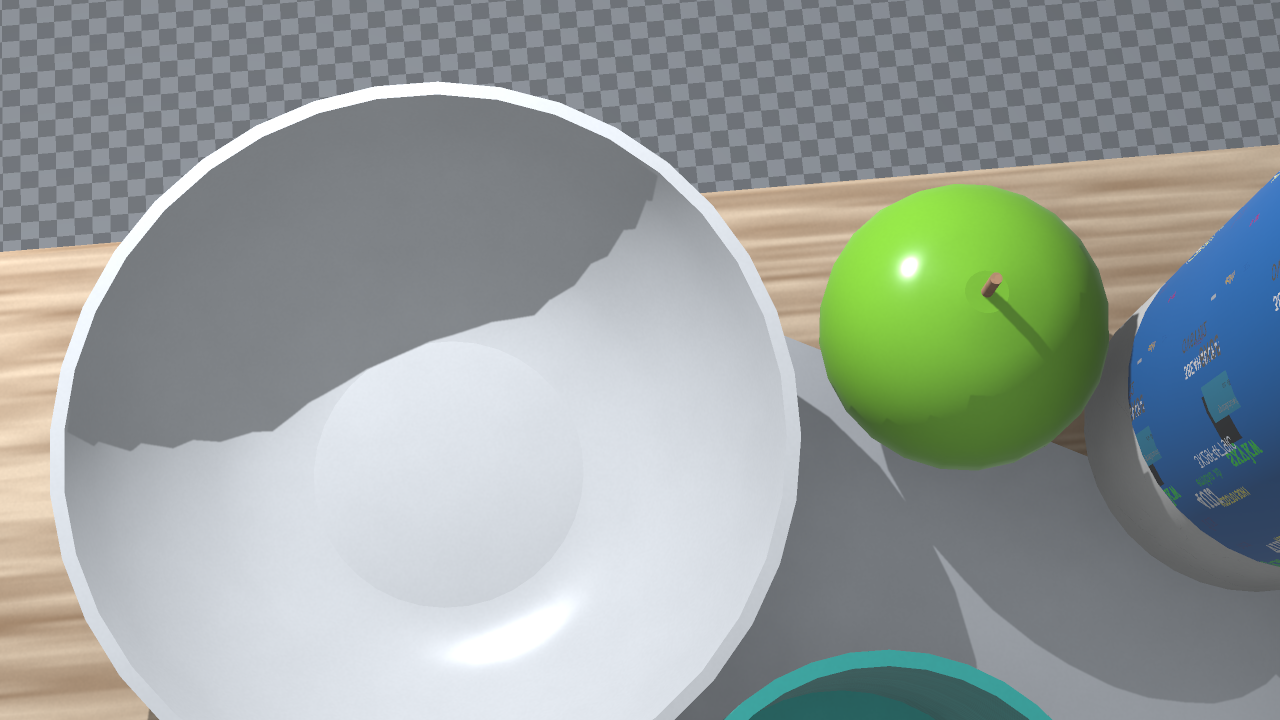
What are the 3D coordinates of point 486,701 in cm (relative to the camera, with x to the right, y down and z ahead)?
(-3.4, 7.6, 39.9)

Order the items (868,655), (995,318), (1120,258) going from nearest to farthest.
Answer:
(868,655)
(995,318)
(1120,258)

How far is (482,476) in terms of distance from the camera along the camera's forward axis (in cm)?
42.2

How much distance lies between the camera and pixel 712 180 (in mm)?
1402

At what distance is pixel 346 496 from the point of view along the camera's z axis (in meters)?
0.42

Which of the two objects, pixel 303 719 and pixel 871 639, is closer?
pixel 303 719

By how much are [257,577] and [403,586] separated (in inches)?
1.31

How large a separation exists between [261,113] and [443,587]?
105.9cm

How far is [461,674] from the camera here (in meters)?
0.41

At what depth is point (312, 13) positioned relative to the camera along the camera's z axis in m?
1.44

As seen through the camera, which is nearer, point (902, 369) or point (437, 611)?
point (902, 369)

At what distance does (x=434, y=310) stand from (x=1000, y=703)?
6.64 inches

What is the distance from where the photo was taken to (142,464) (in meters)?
0.40

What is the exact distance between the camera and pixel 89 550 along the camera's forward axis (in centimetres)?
37.6

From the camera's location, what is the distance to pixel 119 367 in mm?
394

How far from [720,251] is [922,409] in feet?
0.18

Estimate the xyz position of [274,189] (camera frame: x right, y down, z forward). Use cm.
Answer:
(-8.2, -3.8, 40.6)

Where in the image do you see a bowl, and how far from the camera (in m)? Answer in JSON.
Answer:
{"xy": [425, 423], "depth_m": 0.425}
